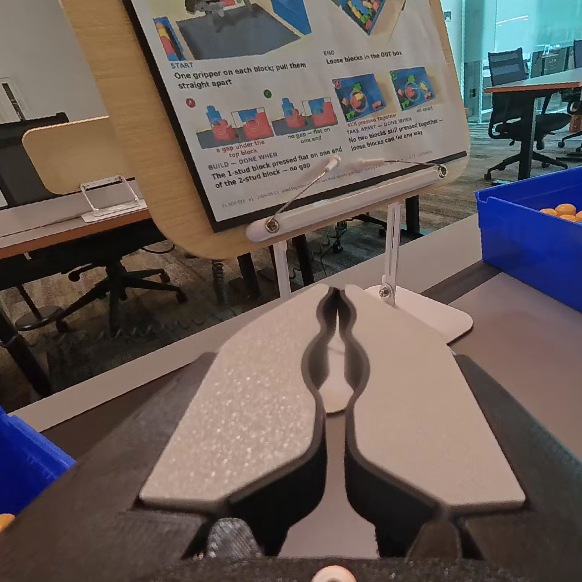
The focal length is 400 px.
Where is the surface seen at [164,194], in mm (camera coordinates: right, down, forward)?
(-88, -68, 311)

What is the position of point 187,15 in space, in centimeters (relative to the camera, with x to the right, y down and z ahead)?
(-7.0, -19.8, 31.7)

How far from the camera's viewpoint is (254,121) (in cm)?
33.4

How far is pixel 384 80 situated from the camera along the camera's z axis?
14.93 inches

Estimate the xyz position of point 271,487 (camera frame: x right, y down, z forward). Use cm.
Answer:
(-0.3, 3.3, 6.4)

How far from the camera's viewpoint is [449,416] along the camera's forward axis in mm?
74

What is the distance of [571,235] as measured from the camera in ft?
1.266

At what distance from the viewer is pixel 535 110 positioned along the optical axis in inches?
114.74

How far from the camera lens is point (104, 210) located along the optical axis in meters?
1.565

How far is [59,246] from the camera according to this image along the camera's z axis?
1.521 meters

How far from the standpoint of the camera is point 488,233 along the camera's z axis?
1.745ft

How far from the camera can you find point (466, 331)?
1.378ft
